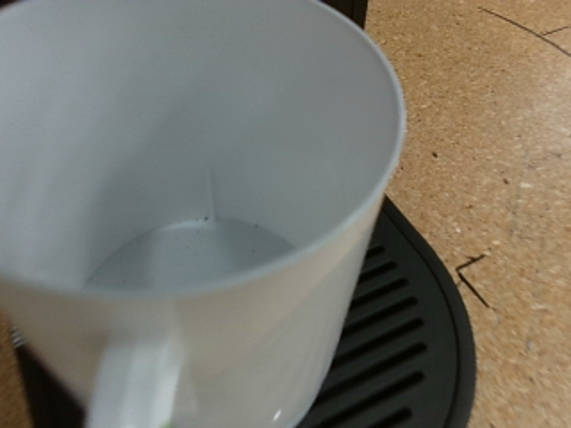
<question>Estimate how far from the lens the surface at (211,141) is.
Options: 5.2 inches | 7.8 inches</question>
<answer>5.2 inches</answer>
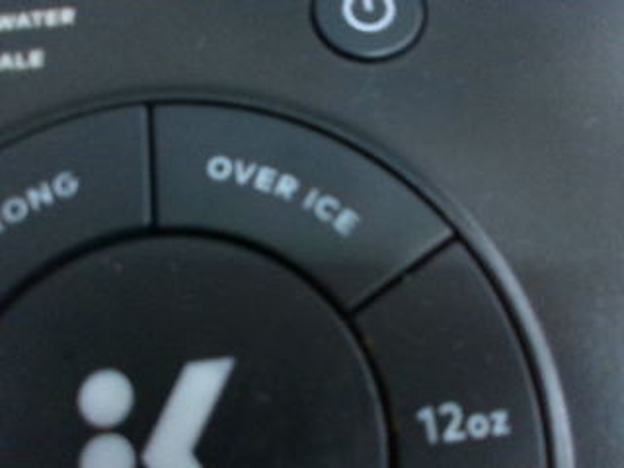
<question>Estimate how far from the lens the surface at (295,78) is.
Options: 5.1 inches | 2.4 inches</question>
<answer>2.4 inches</answer>
